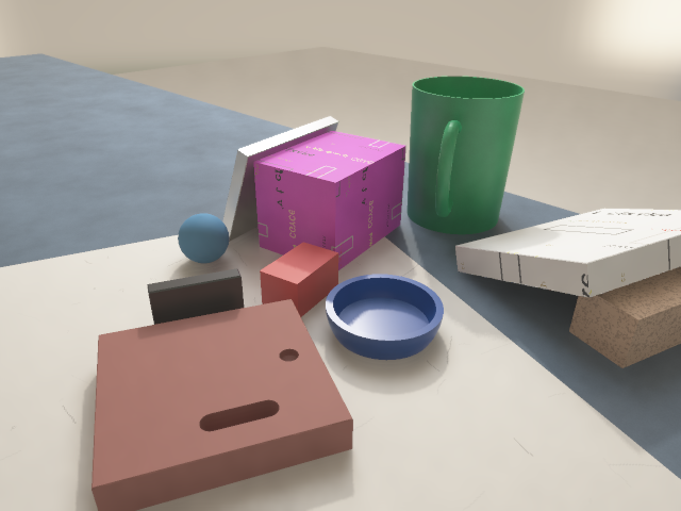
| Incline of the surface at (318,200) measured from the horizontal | 90 deg |
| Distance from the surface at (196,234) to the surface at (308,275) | 9.5 centimeters |
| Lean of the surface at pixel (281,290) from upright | 0 deg |
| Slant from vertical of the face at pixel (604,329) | 0 deg |
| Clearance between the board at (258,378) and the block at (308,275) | 0.6 centimeters |
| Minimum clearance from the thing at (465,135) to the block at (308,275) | 9.2 centimeters |
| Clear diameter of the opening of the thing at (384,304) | 6.2 centimeters |
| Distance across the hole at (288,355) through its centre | 1.0 centimeters |
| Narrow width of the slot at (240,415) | 1.1 centimeters |
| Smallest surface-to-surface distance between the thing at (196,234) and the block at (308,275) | 5.5 centimeters |
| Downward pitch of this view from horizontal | 29 deg |
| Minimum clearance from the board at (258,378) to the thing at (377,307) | 1.6 centimeters |
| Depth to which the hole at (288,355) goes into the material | 0.4 centimeters |
